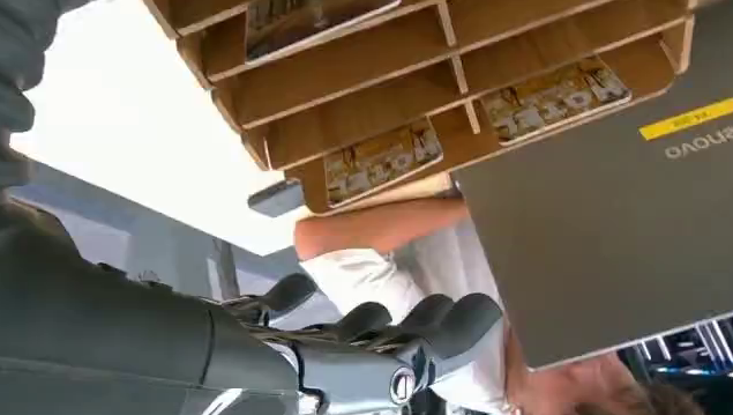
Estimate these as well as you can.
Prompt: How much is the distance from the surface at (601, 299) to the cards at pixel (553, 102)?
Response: About 16.9 cm.

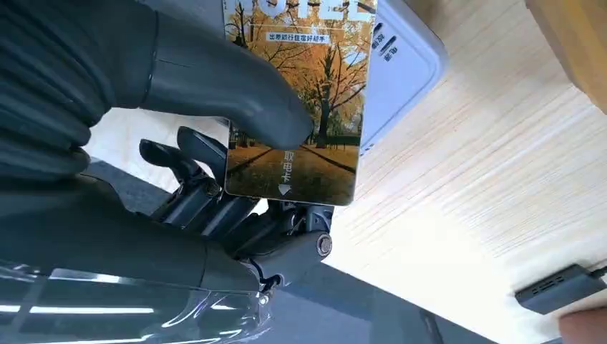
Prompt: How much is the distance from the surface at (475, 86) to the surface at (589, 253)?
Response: About 21.1 cm.

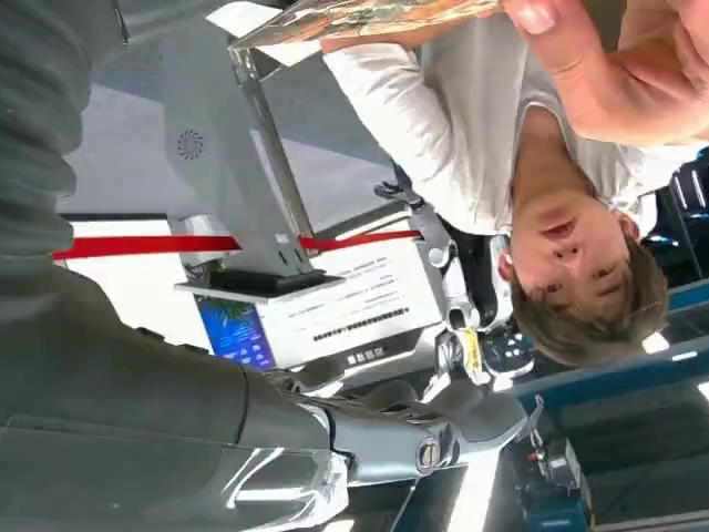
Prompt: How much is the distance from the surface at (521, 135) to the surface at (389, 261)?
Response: About 607.9 cm.

